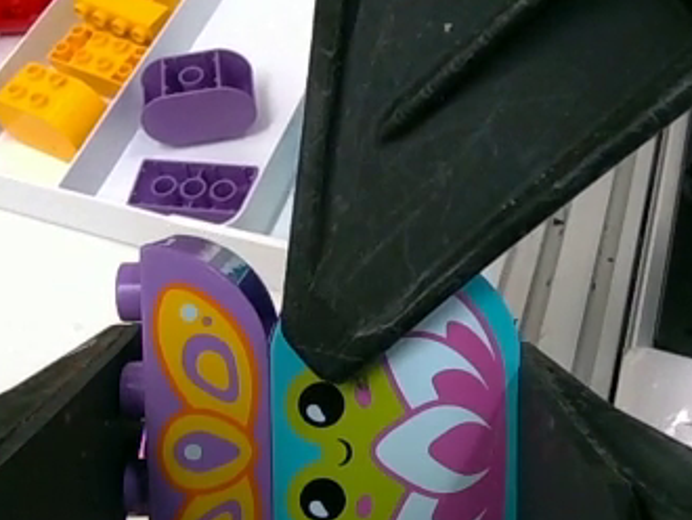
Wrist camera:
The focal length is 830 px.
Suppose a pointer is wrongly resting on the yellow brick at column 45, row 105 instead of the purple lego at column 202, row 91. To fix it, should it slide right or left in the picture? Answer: right
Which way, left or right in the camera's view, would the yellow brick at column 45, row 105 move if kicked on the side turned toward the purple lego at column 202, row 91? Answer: left
